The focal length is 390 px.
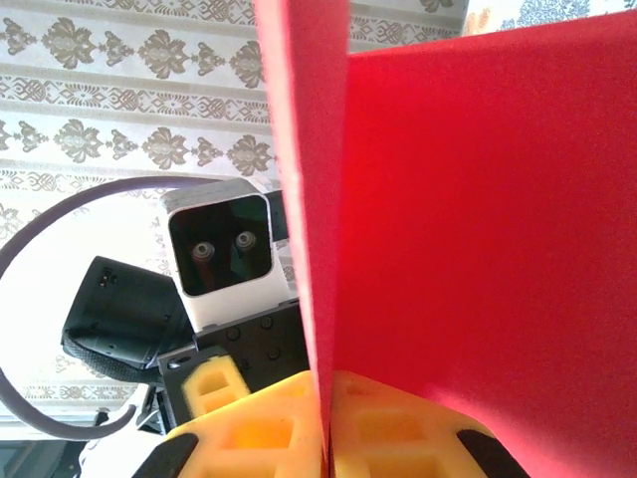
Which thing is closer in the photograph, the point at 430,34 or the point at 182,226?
the point at 182,226

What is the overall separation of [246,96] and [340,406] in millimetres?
621

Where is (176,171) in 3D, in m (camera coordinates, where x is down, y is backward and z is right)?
(-0.111, -0.645, -0.241)

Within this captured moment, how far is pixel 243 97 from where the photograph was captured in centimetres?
62.1

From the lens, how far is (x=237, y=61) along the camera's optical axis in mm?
604

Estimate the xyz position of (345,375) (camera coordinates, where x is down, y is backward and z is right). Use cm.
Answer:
(3.0, -8.4, 0.5)

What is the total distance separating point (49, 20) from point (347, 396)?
71.8cm

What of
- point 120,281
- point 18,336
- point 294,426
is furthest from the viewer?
point 18,336

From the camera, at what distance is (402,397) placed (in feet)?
0.24

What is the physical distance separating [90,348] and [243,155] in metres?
0.48

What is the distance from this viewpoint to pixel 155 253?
0.65m

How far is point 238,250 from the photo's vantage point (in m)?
0.17

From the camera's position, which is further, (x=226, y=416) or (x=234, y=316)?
(x=234, y=316)

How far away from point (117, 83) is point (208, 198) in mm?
554

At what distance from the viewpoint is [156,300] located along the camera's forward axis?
0.23m

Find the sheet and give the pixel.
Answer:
[478, 199]

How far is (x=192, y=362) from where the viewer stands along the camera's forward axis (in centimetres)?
15.0

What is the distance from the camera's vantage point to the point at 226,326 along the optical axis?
0.564 feet
